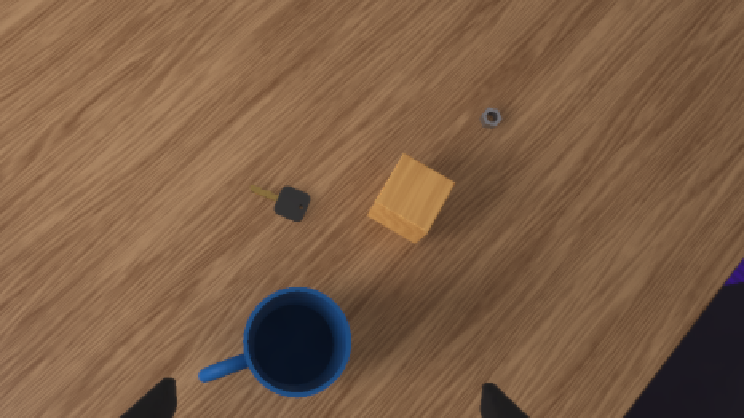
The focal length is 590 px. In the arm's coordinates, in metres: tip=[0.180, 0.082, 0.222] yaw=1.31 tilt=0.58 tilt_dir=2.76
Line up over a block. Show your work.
Block: at (411, 198)
Going straight down, the gripper lands at: (297, 370)
Offset right in the image ≈ 0.084 m
Offset up in the image ≈ 0.133 m
Image right, in the arm's axes = (cos(yaw), sin(yaw)) = (cos(1.31), sin(1.31)) = (0.258, 0.966)
Image up, in the arm's axes = (-sin(yaw), cos(yaw)) = (-0.966, 0.258)
Move = offset right × image right + offset up × image up = 0.084 × (0.258, 0.966) + 0.133 × (-0.966, 0.258) = (-0.107, 0.115) m
Target = tip + move = (0.180, 0.082) + (-0.107, 0.115) = (0.073, 0.197) m
Distance to move = √((-0.107)² + 0.115²) = 0.157 m
Lined up before the move (within 0.02 m)? 0.157 ≥ 0.02, so no
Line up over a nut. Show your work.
Nut: at (492, 114)
Going straight down, the gripper lands at: (297, 370)
Offset right in the image ≈ 0.171 m
Offset up in the image ≈ 0.228 m
Image right, in the arm's axes = (cos(yaw), sin(yaw)) = (cos(1.31), sin(1.31)) = (0.258, 0.966)
Image up, in the arm's axes = (-sin(yaw), cos(yaw)) = (-0.966, 0.258)
Move = offset right × image right + offset up × image up = 0.171 × (0.258, 0.966) + 0.228 × (-0.966, 0.258) = (-0.176, 0.224) m
Target = tip + move = (0.180, 0.082) + (-0.176, 0.224) = (0.004, 0.306) m
Distance to move = √((-0.176)² + 0.224²) = 0.285 m
Lined up before the move (within 0.02 m)? 0.285 ≥ 0.02, so no
